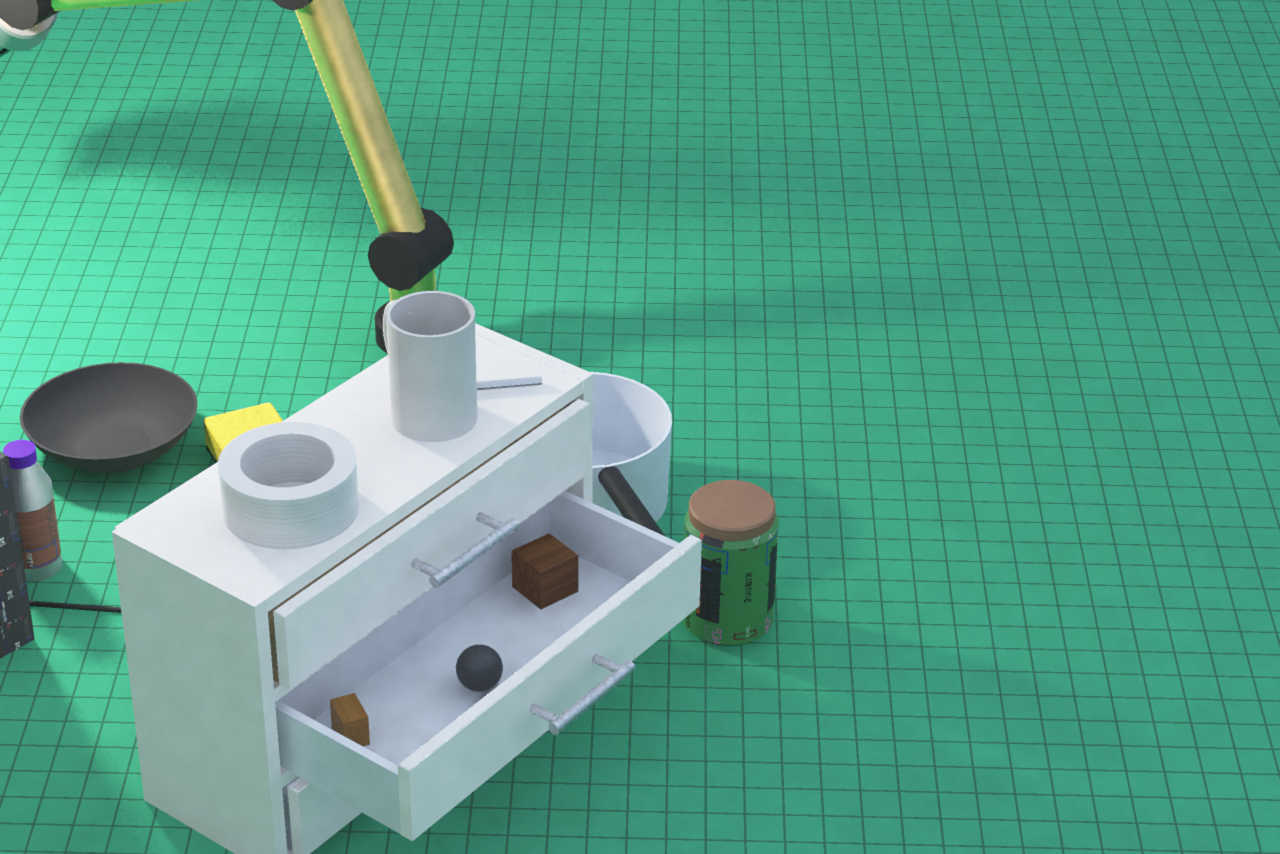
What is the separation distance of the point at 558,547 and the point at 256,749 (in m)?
0.351

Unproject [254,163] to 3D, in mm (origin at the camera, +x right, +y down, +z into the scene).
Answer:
(-471, -322, 3229)

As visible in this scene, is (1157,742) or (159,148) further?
(159,148)

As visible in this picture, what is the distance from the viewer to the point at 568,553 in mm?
2329

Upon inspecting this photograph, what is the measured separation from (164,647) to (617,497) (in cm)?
51.0

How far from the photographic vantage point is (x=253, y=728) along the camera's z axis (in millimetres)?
2116

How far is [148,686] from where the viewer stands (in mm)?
2187

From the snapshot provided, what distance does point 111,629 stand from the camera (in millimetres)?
2470

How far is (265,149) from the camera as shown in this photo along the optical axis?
3.259 meters

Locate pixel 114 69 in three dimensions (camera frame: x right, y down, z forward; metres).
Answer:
(-0.683, -0.465, 3.435)

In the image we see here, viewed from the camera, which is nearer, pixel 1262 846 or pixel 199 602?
pixel 199 602

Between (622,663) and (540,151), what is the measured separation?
45.11 inches

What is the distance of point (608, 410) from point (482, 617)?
42.8cm

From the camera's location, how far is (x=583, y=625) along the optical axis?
2195mm

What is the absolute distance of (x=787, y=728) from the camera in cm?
236.6

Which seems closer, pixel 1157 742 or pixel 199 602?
pixel 199 602

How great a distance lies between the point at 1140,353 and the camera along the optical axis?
2896 millimetres

